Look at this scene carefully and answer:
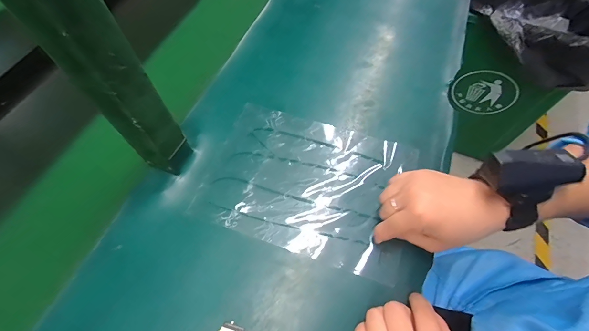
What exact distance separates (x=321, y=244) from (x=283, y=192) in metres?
0.08

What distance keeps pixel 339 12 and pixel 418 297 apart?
18.42 inches

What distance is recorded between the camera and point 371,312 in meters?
0.28

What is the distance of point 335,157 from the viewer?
1.300 ft

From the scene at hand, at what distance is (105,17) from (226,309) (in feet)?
0.91

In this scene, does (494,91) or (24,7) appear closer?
(24,7)

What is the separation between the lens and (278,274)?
1.059ft

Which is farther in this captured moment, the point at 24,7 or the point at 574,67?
the point at 574,67

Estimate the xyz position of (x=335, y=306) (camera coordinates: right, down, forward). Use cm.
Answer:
(4.2, 14.3, 30.6)

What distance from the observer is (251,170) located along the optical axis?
386 mm

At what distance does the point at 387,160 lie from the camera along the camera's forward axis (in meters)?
0.39

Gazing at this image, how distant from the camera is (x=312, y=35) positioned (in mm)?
511

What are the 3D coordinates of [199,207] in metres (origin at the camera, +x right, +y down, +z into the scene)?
(-0.113, 0.050, 0.361)

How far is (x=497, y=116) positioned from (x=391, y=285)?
0.86 meters

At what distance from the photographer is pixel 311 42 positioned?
19.87 inches

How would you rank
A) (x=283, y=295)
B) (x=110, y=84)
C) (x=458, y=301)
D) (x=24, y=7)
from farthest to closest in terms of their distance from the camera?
(x=458, y=301)
(x=283, y=295)
(x=110, y=84)
(x=24, y=7)

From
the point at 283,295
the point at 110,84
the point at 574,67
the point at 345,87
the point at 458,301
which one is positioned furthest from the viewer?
the point at 574,67

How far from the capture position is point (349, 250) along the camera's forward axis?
336 millimetres

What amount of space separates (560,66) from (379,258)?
29.07 inches

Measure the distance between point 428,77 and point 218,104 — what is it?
316 mm

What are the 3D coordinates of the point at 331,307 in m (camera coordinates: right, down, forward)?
(0.038, 0.143, 0.306)

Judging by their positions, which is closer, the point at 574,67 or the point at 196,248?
the point at 196,248

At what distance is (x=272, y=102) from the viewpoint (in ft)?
1.45
